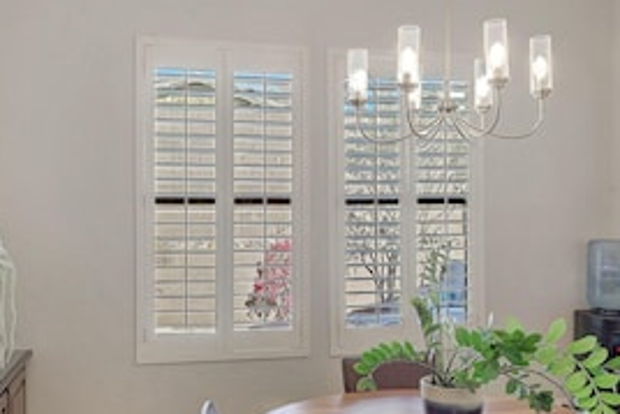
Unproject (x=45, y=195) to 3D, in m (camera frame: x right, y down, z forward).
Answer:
(-1.35, -0.06, 3.46)

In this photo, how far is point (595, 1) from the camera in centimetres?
432

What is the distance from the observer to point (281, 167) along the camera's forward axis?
3731 mm

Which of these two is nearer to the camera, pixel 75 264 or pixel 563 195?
pixel 75 264

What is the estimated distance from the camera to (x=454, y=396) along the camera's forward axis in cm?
213

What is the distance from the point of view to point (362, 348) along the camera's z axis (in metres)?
3.82

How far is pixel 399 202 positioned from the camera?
12.8 ft

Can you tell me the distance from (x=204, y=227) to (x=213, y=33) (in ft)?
3.40

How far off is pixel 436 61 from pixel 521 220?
107cm

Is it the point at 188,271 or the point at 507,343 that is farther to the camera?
the point at 188,271

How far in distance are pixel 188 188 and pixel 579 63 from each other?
98.2 inches

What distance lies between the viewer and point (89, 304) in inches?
137

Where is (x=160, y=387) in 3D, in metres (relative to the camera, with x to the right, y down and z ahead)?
(-0.78, 0.95, 3.56)

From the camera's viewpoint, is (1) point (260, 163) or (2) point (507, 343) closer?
(2) point (507, 343)

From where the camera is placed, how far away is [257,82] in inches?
147

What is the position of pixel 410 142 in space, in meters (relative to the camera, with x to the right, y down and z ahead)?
(0.56, -0.36, 3.92)

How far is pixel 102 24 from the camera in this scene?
3.56 m

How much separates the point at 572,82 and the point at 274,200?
2.00m

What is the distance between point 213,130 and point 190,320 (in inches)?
39.6

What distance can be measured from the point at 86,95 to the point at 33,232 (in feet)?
2.45

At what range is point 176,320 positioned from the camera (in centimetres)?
357

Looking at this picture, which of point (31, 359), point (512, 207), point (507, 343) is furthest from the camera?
point (512, 207)

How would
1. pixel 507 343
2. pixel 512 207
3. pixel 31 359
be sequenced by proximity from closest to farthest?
pixel 507 343 → pixel 31 359 → pixel 512 207
